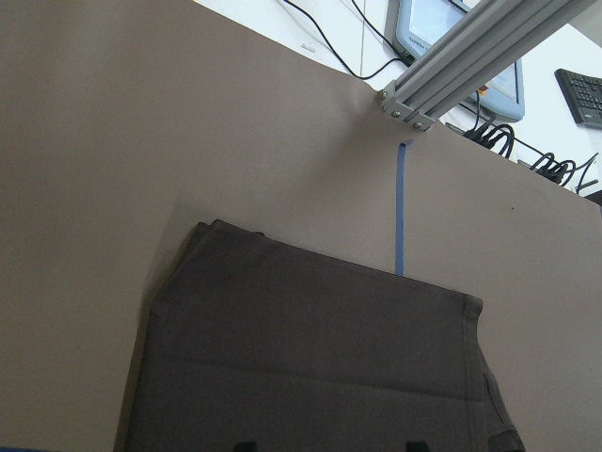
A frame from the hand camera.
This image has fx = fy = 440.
Of the spot at [371, 345] and the spot at [544, 250], the one sitting further away is the spot at [544, 250].
From the look of it, the spot at [292, 91] is 45.2 centimeters from the camera.
From the look of it, the spot at [118, 329] is 29.7 centimeters from the camera.
Looking at the spot at [467, 43] and the spot at [553, 121], the camera sits closer to the spot at [467, 43].
The distance between the lens and the spot at [399, 385] is 39.0 centimeters.
Going straight from the spot at [371, 345] to the spot at [399, 385] covers 4.4 centimeters.
